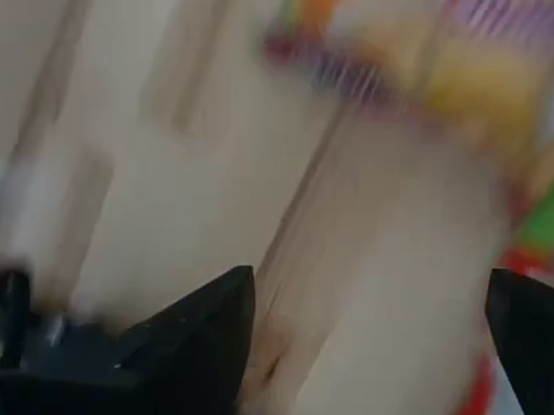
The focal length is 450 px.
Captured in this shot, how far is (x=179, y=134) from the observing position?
0.739ft

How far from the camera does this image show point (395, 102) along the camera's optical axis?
7.53 inches

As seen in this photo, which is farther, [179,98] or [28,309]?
[28,309]

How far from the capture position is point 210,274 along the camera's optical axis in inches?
9.17

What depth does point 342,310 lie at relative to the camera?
8.45 inches

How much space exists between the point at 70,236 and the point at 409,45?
19.7 centimetres

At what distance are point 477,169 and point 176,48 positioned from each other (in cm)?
14.8

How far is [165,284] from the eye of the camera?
0.794 ft

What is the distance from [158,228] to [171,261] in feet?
0.06

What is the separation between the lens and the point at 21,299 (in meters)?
0.26

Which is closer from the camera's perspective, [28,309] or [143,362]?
[143,362]

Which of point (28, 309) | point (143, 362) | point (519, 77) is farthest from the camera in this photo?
point (28, 309)

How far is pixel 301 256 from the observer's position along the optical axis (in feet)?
0.71

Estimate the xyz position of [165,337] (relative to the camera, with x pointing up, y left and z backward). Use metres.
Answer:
(-0.020, 0.017, -0.071)

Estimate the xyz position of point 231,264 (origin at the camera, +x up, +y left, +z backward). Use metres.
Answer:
(-0.028, 0.022, -0.228)

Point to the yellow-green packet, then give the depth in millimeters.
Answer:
(500, 52), 175 millimeters

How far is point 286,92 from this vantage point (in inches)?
8.09

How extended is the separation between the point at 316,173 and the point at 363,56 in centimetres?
5.5
